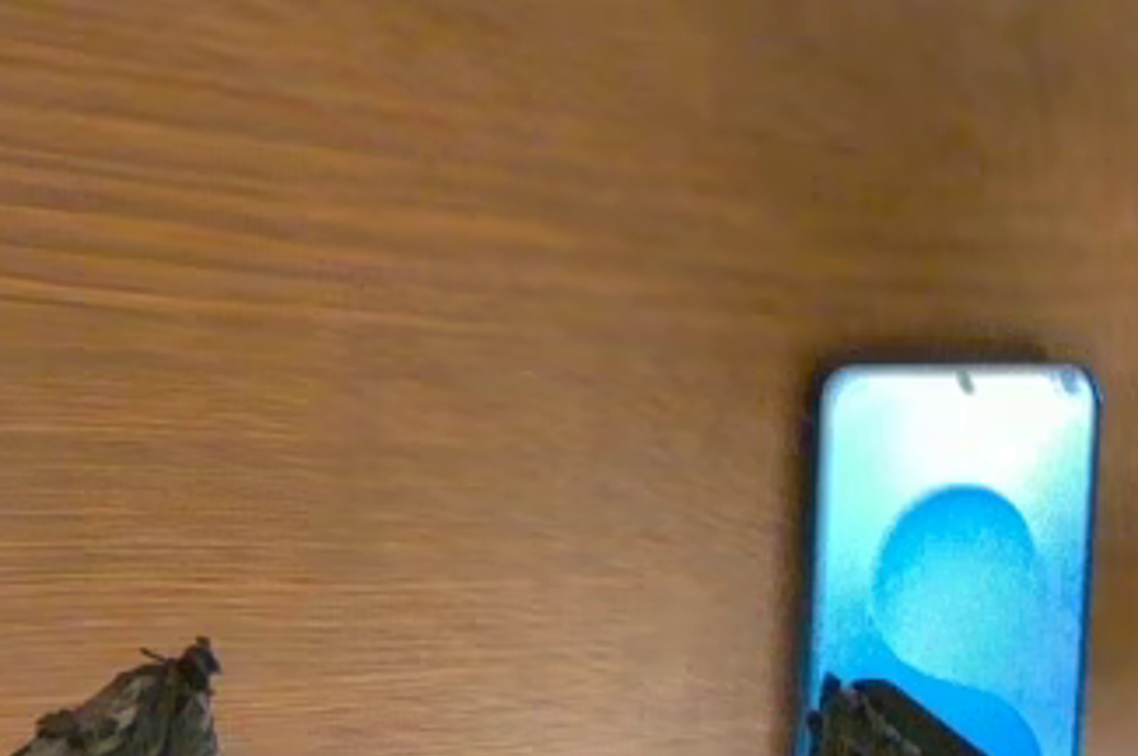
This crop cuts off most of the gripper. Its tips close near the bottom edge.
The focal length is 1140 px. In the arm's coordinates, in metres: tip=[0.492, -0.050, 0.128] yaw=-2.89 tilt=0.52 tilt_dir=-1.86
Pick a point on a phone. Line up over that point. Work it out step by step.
Phone: at (957, 446)
Spot straight below the gripper: (330, 487)
Error right in the image ≈ 0.141 m
Error up in the image ≈ 0.006 m
Image right, in the arm's axes = (cos(yaw), sin(yaw)) = (cos(-2.89), sin(-2.89)) = (-0.969, -0.249)
Image up, in the arm's axes = (-sin(yaw), cos(yaw)) = (0.249, -0.969)
Move = error right × image right + error up × image up = 0.141 × (-0.969, -0.249) + 0.006 × (0.249, -0.969) = (-0.135, -0.041) m
Goal = tip + move = (0.492, -0.050) + (-0.135, -0.041) = (0.357, -0.091) m
Length of the move = √((-0.135)² + (-0.041)²) = 0.141 m
Lined up before the move (within 0.02 m)? 0.141 ≥ 0.02, so no
